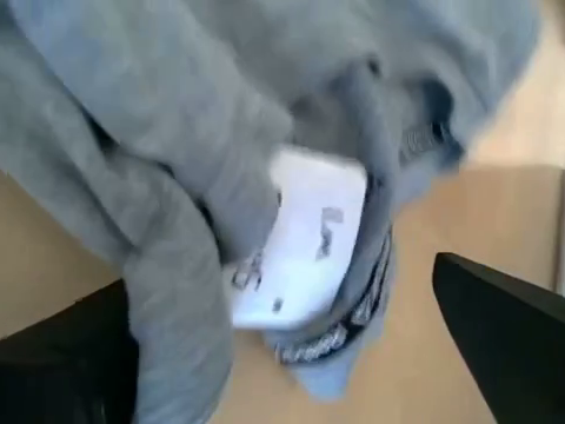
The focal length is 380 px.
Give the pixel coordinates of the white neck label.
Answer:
(299,246)

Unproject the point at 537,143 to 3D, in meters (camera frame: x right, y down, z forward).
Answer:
(0.175, -0.047, 0.266)

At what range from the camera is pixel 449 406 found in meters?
0.18

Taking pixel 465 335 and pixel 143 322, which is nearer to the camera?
pixel 143 322

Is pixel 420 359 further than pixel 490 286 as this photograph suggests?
Yes

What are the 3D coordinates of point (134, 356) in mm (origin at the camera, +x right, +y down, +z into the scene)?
(-31, 30, 78)

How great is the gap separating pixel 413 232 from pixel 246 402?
105 millimetres

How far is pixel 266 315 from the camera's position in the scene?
0.341 feet

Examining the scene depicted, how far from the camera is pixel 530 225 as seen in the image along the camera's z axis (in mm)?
253

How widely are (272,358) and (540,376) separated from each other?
0.08 m

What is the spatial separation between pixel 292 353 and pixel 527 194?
21.4 cm

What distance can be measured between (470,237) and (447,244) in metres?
0.02

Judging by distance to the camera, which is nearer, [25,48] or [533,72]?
[25,48]

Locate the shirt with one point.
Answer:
(177, 307)

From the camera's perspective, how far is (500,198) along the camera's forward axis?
0.23m

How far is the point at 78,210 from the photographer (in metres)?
0.08

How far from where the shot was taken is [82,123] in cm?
7.5

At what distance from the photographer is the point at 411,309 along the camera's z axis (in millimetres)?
173

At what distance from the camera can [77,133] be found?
74mm
